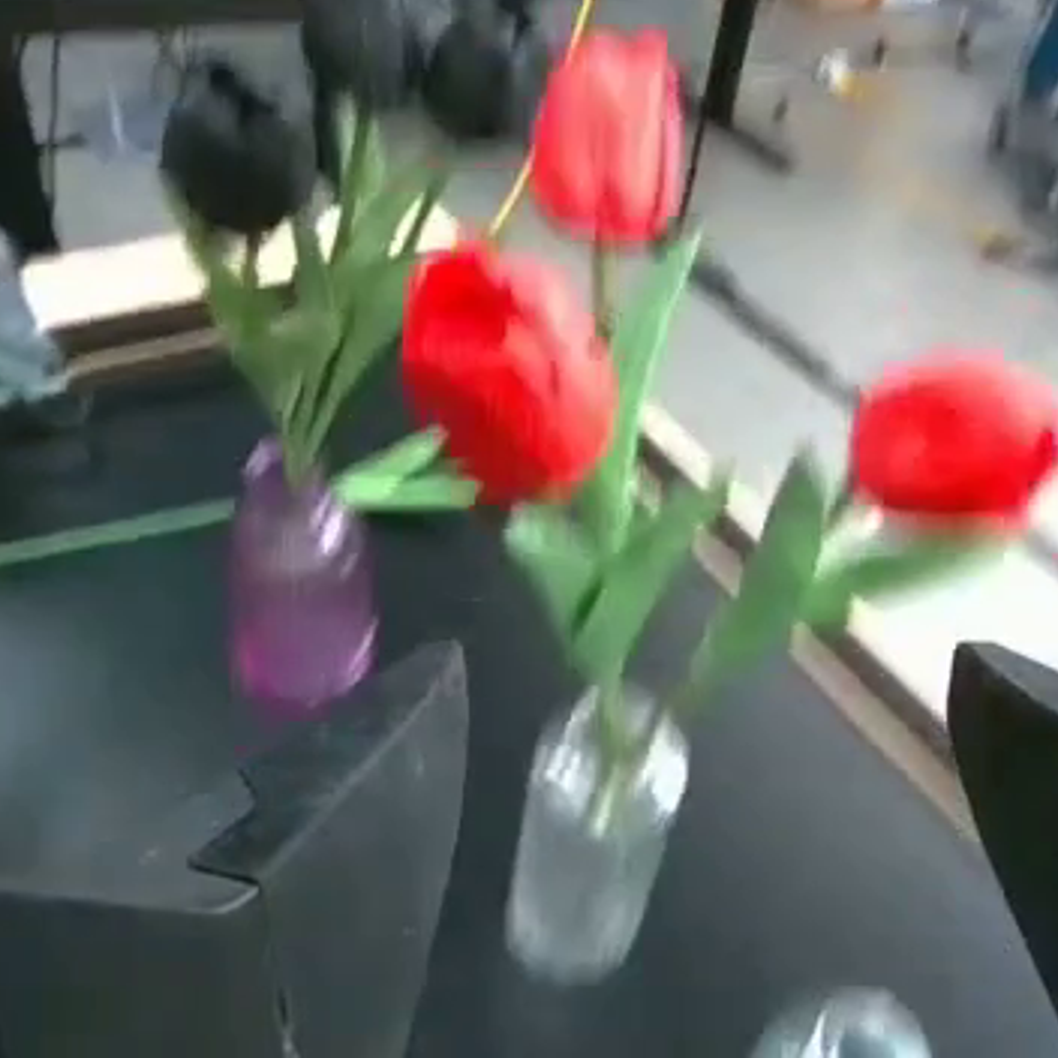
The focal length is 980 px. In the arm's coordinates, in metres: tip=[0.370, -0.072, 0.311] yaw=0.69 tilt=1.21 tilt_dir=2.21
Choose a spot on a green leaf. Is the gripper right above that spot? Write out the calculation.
Green leaf: pixel (656, 551)
Going straight down, the gripper lands: below the picture
Gap right in the picture ≈ 0.004 m
Gap up in the picture ≈ 0.097 m
Picture right, in the arm's axes = (cos(yaw), sin(yaw)) = (cos(0.69), sin(0.69)) = (0.771, 0.637)
Picture up, in the arm's axes = (-sin(yaw), cos(yaw)) = (-0.637, 0.771)
Move = gap right × picture right + gap up × picture up = 0.004 × (0.771, 0.637) + 0.097 × (-0.637, 0.771) = (-0.059, 0.077) m
Goal = tip + move = (0.370, -0.072) + (-0.059, 0.077) = (0.311, 0.005) m
Length of the move = √((-0.059)² + 0.077²) = 0.097 m
Lined up (within 0.02 m)? 0.097 ≥ 0.02, so no
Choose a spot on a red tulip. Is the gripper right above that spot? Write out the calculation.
Red tulip: pixel (608, 136)
Going straight down, the gripper lands: below the picture
Gap right in the picture ≈ -0.017 m
Gap up in the picture ≈ 0.167 m
Picture right, in the arm's axes = (cos(yaw), sin(yaw)) = (cos(0.69), sin(0.69)) = (0.771, 0.637)
Picture up, in the arm's axes = (-sin(yaw), cos(yaw)) = (-0.637, 0.771)
Move = gap right × picture right + gap up × picture up = -0.017 × (0.771, 0.637) + 0.167 × (-0.637, 0.771) = (-0.119, 0.118) m
Goal = tip + move = (0.370, -0.072) + (-0.119, 0.118) = (0.251, 0.046) m
Length of the move = √((-0.119)² + 0.118²) = 0.168 m
Lined up (within 0.02 m)? 0.168 ≥ 0.02, so no
